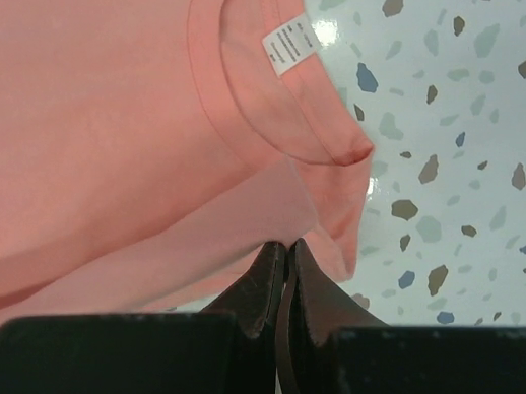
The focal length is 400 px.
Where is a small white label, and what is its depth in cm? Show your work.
Position in the image: (292, 43)
Opposite edges: (269, 57), (312, 29)
Apparent span = √((312 - 269)² + (57 - 29)²) = 51 px
Physical span ≈ 3.3 cm
Depth = focal length · physical span / apparent span = 400 · 3.3 / 51 = 25.9 cm
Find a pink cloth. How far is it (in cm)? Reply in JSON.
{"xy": [123, 99], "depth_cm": 25.6}
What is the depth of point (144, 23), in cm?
24.7
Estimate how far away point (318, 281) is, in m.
0.099
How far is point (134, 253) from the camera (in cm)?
26.7
